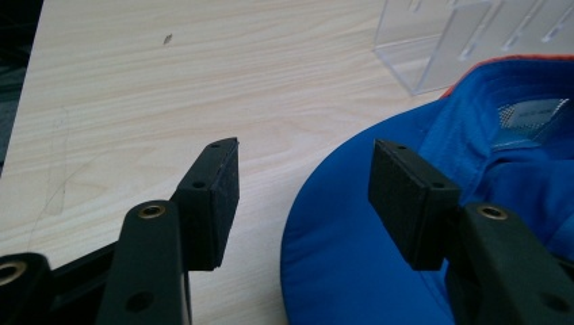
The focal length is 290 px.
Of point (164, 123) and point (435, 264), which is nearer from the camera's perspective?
point (435, 264)

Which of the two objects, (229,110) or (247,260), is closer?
(247,260)

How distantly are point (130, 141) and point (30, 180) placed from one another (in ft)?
0.197

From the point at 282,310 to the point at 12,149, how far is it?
0.656 feet

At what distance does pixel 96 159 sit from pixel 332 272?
0.161 m

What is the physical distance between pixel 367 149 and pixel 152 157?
0.134 meters

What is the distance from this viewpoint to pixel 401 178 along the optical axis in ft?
0.288

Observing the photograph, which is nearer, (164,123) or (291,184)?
(291,184)

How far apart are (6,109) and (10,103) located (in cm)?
2.6

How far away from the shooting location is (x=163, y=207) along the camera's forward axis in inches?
2.90

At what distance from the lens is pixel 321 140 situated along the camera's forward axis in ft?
0.652

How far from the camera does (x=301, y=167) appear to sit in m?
0.186

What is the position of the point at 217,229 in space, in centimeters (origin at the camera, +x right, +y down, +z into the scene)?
(-1.9, 1.8, 8.0)

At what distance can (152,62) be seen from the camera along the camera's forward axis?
0.243 metres

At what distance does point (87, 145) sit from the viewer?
19.3 centimetres

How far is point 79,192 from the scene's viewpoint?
172 millimetres

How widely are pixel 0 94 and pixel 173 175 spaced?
1.290 meters

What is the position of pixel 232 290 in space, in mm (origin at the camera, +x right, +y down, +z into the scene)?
(-27, 63, 144)

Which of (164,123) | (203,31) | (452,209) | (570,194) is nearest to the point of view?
(452,209)

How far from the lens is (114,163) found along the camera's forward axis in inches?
7.28

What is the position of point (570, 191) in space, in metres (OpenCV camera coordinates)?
(0.129, 0.013, 0.133)

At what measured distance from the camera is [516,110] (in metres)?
0.186

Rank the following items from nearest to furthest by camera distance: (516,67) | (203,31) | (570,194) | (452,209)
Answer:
(452,209) → (570,194) → (516,67) → (203,31)
